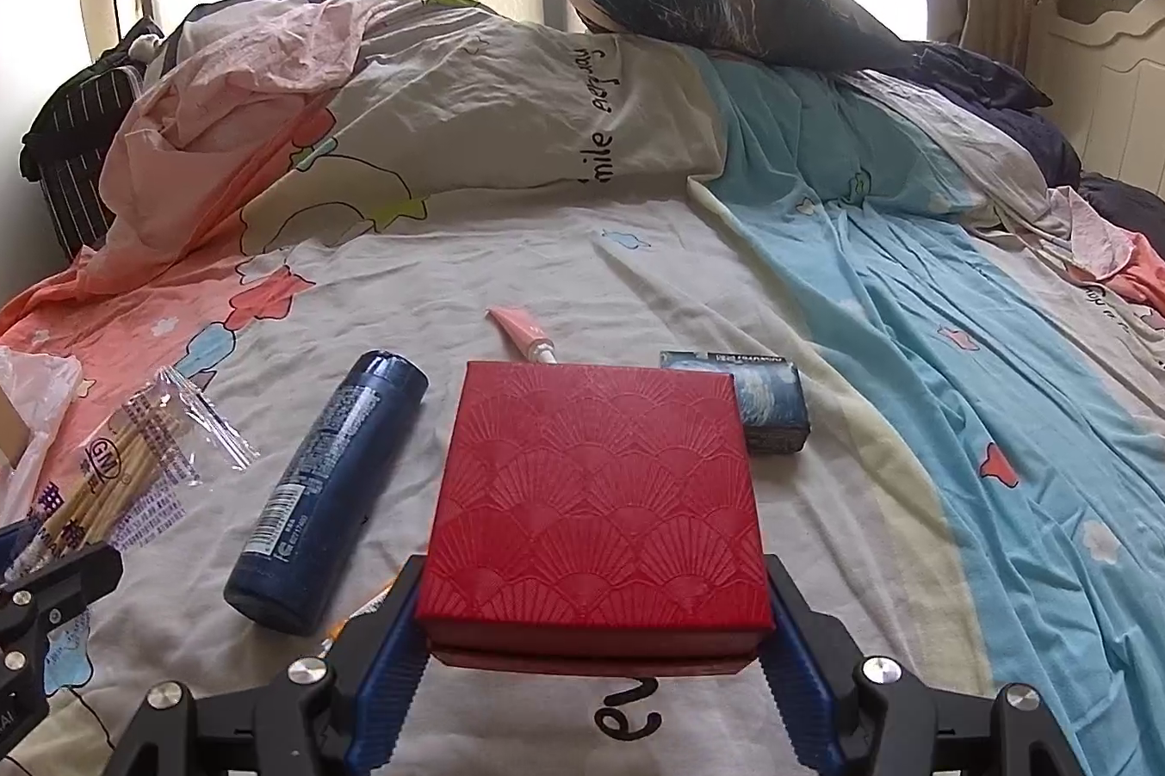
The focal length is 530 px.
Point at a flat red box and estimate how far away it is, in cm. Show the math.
Location: (592, 497)
Edge pixels: (435, 512), (758, 529)
Apparent size = √((758 − 435)² + (529 − 512)²) = 323 px
Actual size ≈ 6.5 cm
Distance from the camera = focal length × actual size ÷ apparent size = 530 × 6.5 ÷ 323 = 10.7 cm
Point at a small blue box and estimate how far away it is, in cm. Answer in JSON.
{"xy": [769, 394], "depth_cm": 21.7}
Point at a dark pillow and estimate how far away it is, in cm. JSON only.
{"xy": [713, 7], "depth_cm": 40.8}
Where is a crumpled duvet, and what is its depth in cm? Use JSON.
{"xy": [420, 101], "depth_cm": 38.6}
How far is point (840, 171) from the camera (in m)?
0.433
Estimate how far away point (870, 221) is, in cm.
40.6
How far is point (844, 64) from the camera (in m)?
0.443
